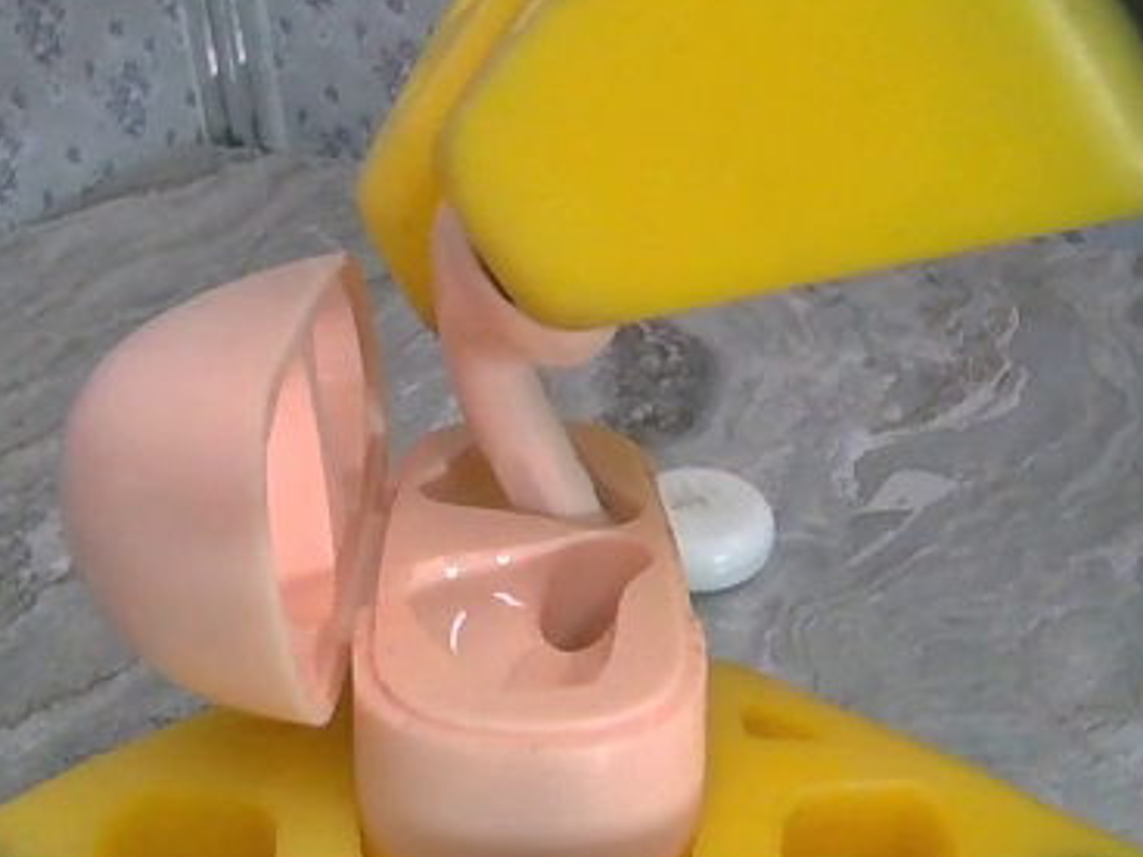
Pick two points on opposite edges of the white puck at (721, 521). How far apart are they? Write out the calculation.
Actual size ≈ 3.9 cm
Edge pixels: (705, 470), (741, 583)
Size in the image = √((741 − 705)² + (583 − 470)²) = 119 px
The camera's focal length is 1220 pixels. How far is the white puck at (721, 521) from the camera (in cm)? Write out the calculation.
Depth = focal length × actual size ÷ size in the image = 1220 × 3.9 ÷ 119 = 40.0 cm
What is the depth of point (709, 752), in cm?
7.3
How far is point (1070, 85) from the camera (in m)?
0.061
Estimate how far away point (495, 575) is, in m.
0.078
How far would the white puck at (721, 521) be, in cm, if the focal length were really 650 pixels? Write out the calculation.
Depth = focal length × actual size ÷ size in the image = 650 × 3.9 ÷ 119 = 21.3 cm
